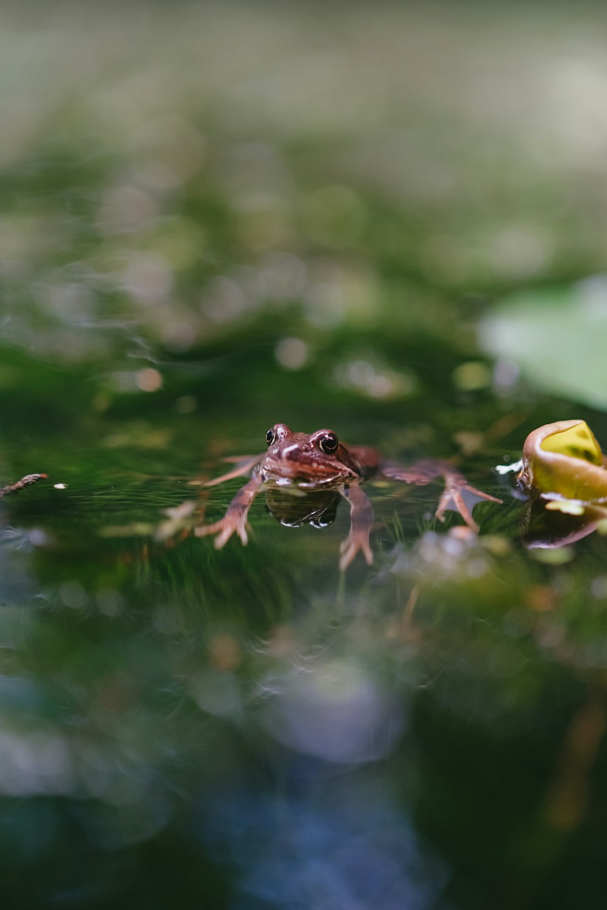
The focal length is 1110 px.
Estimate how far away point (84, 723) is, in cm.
24.8
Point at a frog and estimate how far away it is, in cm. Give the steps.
Location: (339, 478)
Endpoints: (206, 483), (501, 500)
Apparent span = sqrt((501 - 206)^2 + (500 - 483)^2) = 295 px
Physical span ≈ 8.0 cm
Distance from the camera = focal length * physical span / apparent span = 1110 * 8.0 / 295 = 30.1 cm
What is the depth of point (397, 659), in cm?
25.3
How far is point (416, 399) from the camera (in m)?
0.365
